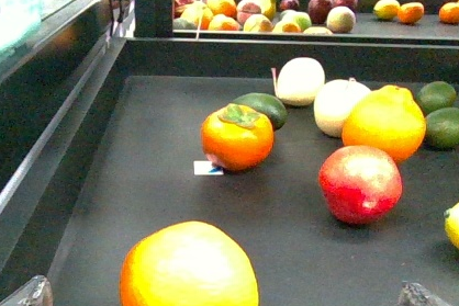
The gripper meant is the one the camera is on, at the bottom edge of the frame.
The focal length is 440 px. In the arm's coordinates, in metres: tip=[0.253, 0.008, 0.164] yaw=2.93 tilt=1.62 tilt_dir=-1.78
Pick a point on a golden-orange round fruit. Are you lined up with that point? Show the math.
Golden-orange round fruit: pixel (188, 273)
Going straight down, the gripper lands: below the picture
Error right in the picture ≈ -0.004 m
Error up in the picture ≈ 0.146 m
Picture right, in the arm's axes = (cos(yaw), sin(yaw)) = (cos(2.93), sin(2.93)) = (-0.978, 0.210)
Picture up, in the arm's axes = (-sin(yaw), cos(yaw)) = (-0.210, -0.978)
Move = error right · picture right + error up · picture up = -0.004 · (-0.978, 0.210) + 0.146 · (-0.210, -0.978) = (-0.027, -0.144) m
Target = tip + move = (0.253, 0.008) + (-0.027, -0.144) = (0.226, -0.136) m
Distance to move = √((-0.027)² + (-0.144)²) = 0.147 m
Lined up (within 0.02 m)? 0.147 ≥ 0.02, so no
